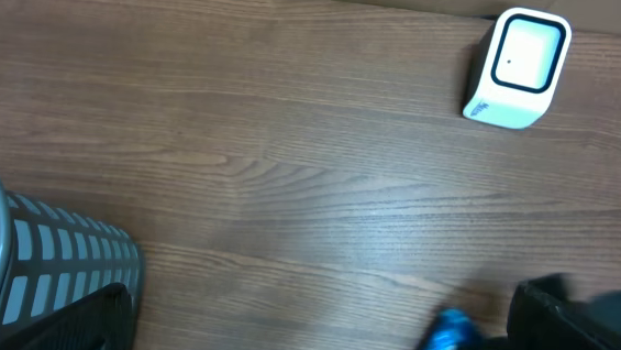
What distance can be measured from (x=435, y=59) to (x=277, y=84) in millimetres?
225

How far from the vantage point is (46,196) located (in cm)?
46.9

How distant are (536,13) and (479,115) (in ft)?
0.425

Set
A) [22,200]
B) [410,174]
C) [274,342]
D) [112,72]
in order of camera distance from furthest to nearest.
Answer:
[112,72] > [410,174] > [274,342] > [22,200]

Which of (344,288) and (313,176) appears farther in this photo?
(313,176)

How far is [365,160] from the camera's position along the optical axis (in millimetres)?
472

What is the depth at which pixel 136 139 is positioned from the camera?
1.583 feet

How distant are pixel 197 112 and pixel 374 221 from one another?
279 mm

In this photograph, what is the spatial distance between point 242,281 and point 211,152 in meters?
0.172

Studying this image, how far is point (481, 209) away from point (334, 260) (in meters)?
0.202

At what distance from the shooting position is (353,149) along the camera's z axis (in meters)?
0.475

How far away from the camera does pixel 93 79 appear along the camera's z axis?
50.2cm

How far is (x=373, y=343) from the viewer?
42.7cm

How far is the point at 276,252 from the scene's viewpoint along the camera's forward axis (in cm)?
45.0

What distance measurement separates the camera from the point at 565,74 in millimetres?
494

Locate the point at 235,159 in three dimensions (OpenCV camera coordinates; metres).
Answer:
(-0.099, -0.021, 0.475)

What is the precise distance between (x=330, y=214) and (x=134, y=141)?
28.0 centimetres

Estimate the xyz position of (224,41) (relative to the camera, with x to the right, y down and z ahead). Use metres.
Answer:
(-0.122, -0.190, 0.510)

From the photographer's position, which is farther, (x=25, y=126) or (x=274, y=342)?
(x=25, y=126)

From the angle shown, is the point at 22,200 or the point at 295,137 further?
the point at 295,137

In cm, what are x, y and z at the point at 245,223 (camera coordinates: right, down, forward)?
(-8.3, 6.3, 45.8)

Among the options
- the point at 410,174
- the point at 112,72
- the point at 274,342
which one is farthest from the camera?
the point at 112,72

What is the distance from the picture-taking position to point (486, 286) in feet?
1.437
